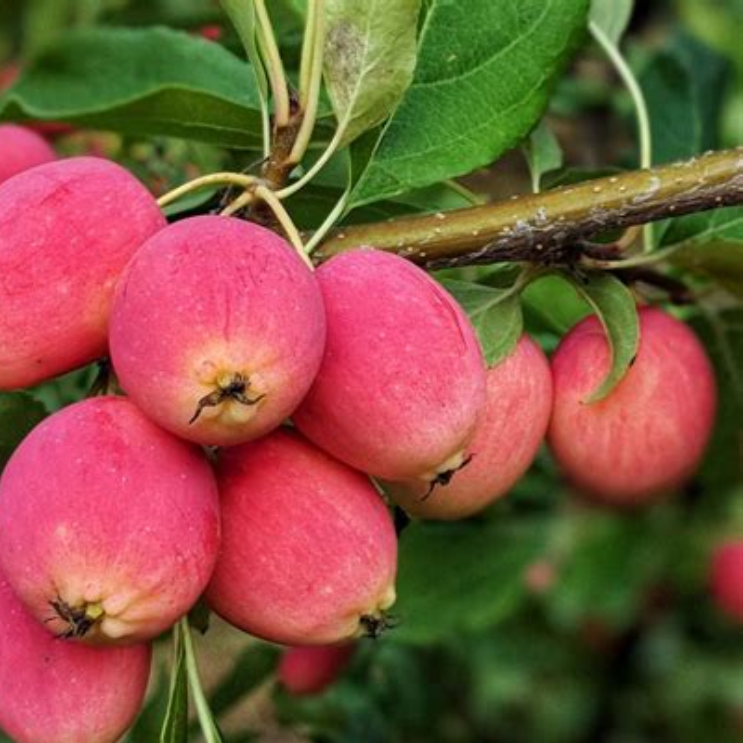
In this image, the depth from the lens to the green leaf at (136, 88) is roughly 50.6 centimeters.
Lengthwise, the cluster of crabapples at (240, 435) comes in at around 10.4 centimeters.
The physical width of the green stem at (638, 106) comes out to 0.2 centimeters.
